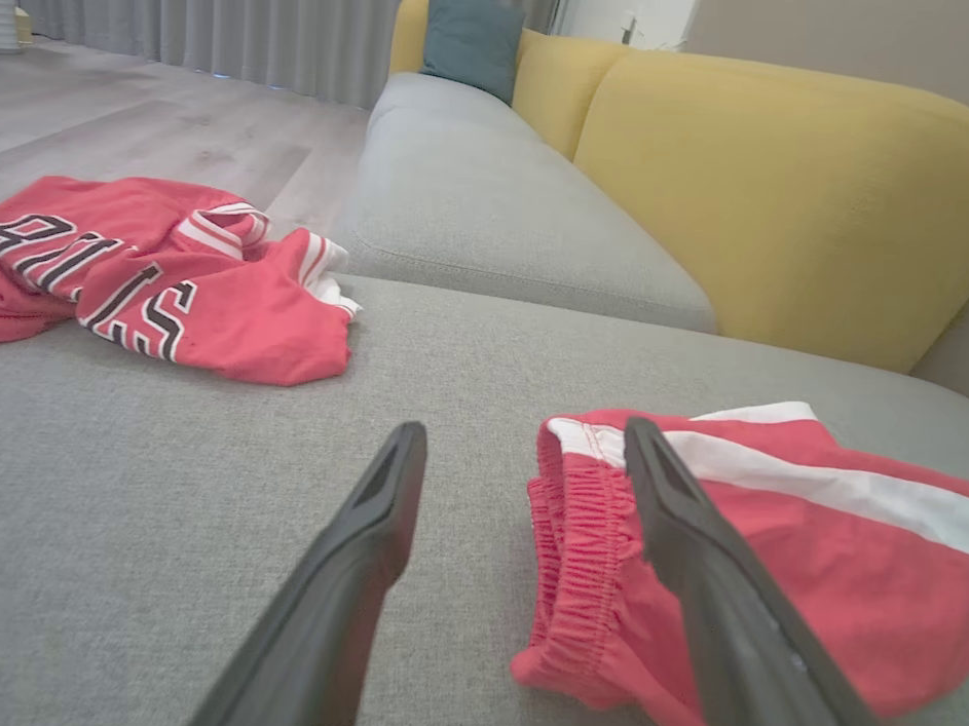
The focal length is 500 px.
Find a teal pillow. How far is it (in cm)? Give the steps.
Position in the image: (474, 27)
Endpoints: (426, 39), (516, 53)
Apparent size = √((516 - 426)² + (53 - 39)²) = 91 px
Physical size ≈ 44.1 cm
Distance from the camera = focal length · physical size / apparent size = 500 · 44.1 / 91 = 242.3 cm
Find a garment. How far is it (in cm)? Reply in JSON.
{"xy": [136, 255], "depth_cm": 27.3}
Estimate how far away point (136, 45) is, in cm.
287.9
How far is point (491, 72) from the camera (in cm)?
243.7
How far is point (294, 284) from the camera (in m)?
0.31
